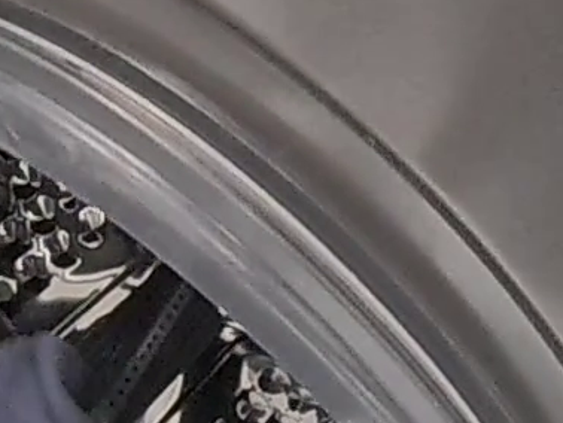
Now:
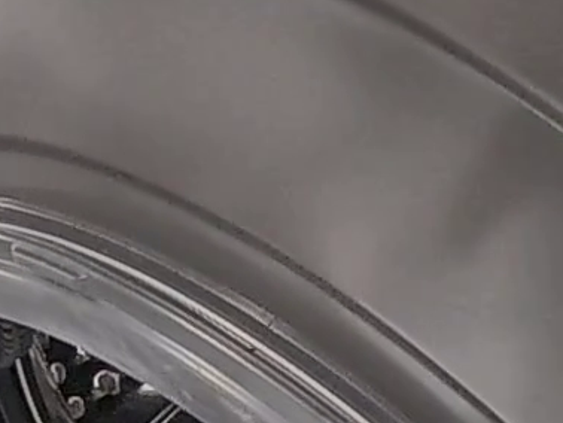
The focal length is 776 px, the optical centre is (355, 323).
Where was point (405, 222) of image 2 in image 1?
out of view
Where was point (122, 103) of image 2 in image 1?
out of view
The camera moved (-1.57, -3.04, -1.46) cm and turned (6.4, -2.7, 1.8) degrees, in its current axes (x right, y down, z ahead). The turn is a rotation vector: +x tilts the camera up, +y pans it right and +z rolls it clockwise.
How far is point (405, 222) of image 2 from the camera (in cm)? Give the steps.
Same point in image 1: out of view, so can't triangulate
Depth: about 10.1 cm
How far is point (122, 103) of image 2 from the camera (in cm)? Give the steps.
Same point in image 1: out of view, so can't triangulate
Depth: about 11.6 cm
